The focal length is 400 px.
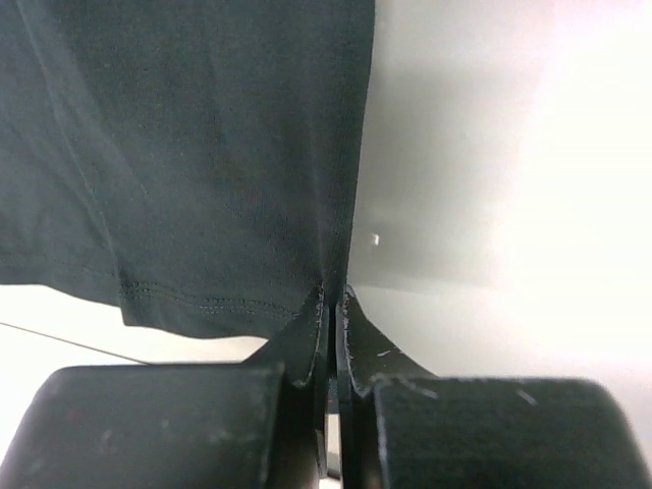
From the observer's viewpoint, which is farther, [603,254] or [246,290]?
[246,290]

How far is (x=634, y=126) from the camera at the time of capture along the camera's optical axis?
0.315ft

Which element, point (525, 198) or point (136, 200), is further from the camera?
point (136, 200)

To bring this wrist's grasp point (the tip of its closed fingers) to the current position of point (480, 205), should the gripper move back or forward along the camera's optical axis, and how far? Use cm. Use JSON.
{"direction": "back", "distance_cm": 2.8}

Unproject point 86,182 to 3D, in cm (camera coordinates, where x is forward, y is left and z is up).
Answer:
(18.0, 11.2, 2.8)

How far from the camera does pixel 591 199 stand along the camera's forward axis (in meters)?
0.109

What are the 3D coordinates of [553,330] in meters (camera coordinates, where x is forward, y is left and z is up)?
(0.138, -0.078, -0.030)

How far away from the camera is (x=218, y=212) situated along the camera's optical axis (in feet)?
0.527

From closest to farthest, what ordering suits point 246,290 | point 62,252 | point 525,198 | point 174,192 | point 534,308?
point 525,198, point 534,308, point 174,192, point 246,290, point 62,252

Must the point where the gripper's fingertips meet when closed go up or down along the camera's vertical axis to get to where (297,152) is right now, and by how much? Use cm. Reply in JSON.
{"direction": "up", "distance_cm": 5.0}

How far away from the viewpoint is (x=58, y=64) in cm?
14.3

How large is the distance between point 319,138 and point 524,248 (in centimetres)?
7.3

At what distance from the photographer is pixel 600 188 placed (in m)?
0.107

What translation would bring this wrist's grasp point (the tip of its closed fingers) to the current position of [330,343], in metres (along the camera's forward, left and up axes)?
(-0.054, 0.001, -0.004)

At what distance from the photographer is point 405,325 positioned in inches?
6.34

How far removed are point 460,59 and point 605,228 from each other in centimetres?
6.3

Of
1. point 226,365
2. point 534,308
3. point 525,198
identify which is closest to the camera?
point 226,365

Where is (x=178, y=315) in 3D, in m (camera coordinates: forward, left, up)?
(0.212, 0.082, -0.038)

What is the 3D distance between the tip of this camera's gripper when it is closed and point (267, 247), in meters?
0.035

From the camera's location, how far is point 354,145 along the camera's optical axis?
0.124m

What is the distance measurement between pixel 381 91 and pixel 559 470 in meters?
0.103

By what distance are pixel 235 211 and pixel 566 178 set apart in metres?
0.113

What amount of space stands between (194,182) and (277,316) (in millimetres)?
71

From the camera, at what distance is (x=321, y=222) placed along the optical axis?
0.143 metres

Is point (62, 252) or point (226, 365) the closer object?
point (226, 365)

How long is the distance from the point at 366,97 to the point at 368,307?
83 millimetres

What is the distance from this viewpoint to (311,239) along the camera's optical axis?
5.98 inches
